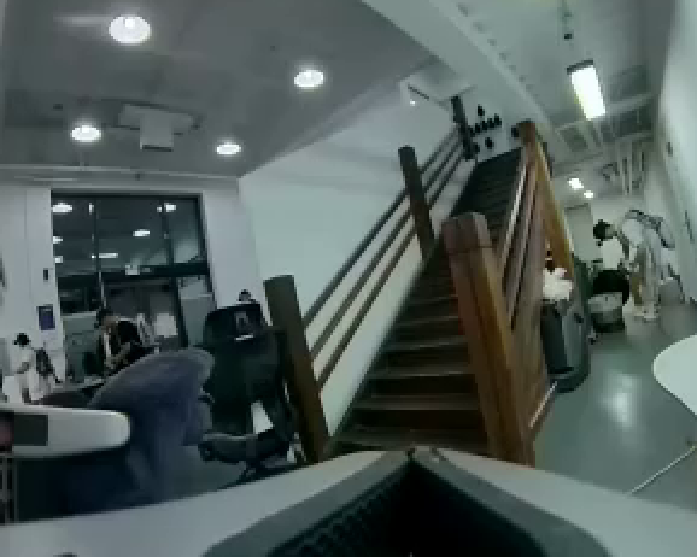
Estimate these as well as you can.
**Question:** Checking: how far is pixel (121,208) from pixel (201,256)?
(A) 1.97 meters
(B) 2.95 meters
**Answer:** A

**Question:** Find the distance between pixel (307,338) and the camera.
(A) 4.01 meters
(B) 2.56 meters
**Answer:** B

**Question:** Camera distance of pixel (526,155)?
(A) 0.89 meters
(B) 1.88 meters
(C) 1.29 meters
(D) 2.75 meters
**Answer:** D

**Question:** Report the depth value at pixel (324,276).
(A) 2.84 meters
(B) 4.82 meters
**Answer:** A

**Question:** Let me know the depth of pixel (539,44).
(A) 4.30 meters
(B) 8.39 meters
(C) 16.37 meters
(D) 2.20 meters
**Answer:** D

